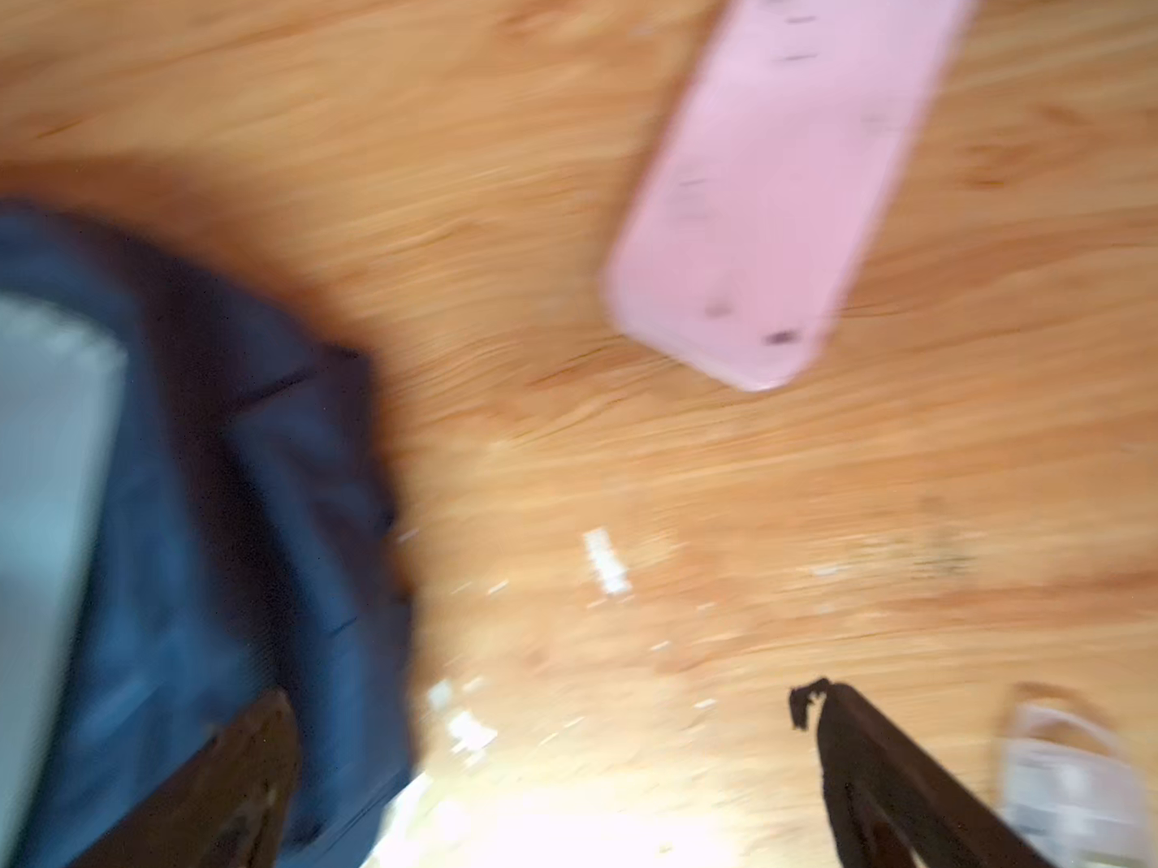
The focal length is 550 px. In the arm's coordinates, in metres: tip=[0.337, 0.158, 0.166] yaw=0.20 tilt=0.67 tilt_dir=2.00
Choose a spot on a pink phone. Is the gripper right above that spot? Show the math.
Pink phone: at (791, 159)
Going straight down, the gripper lands at: (610, 588)
Offset right in the picture ~ 0.083 m
Offset up in the picture ~ 0.169 m
Picture right, in the arm's axes = (cos(yaw), sin(yaw)) = (cos(0.20), sin(0.20)) = (0.980, 0.199)
Picture up, in the arm's axes = (-sin(yaw), cos(yaw)) = (-0.199, 0.980)
Move = offset right * picture right + offset up * picture up = 0.083 * (0.980, 0.199) + 0.169 * (-0.199, 0.980) = (0.048, 0.182) m
Target = tip + move = (0.337, 0.158) + (0.048, 0.182) = (0.385, 0.340) m
Length of the move = sqrt(0.048**2 + 0.182**2) = 0.188 m
Lined up (within 0.02 m)? 0.188 >= 0.02, so no
